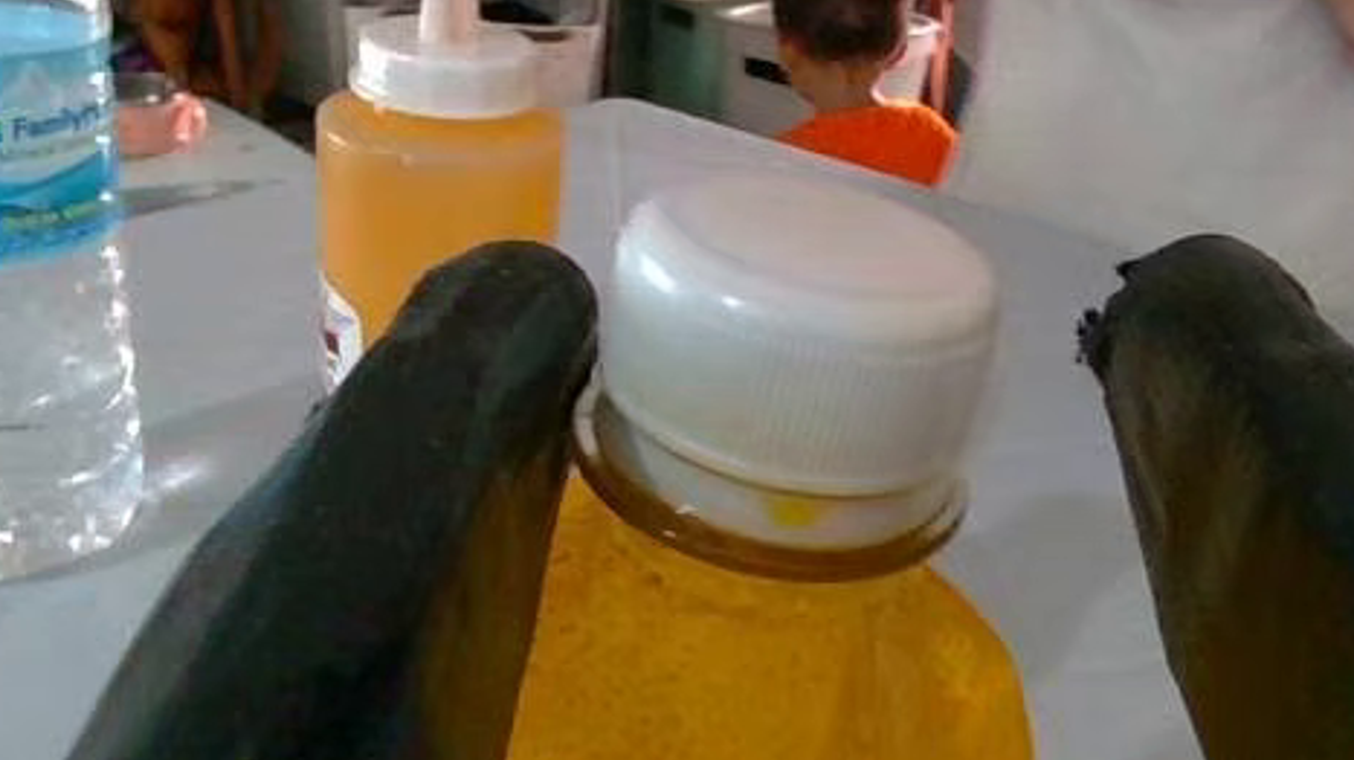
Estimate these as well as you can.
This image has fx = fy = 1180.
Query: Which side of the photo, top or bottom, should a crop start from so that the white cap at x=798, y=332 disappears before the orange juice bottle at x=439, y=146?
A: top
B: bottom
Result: B: bottom
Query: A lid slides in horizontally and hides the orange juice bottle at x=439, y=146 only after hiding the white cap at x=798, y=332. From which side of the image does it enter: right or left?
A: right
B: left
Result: A: right
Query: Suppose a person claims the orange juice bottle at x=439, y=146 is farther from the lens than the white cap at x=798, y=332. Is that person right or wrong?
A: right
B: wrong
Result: A: right
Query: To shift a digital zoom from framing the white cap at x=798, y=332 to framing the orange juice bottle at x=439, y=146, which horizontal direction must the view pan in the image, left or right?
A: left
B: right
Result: A: left
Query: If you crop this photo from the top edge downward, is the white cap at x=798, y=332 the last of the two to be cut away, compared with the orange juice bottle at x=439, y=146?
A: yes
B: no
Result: A: yes
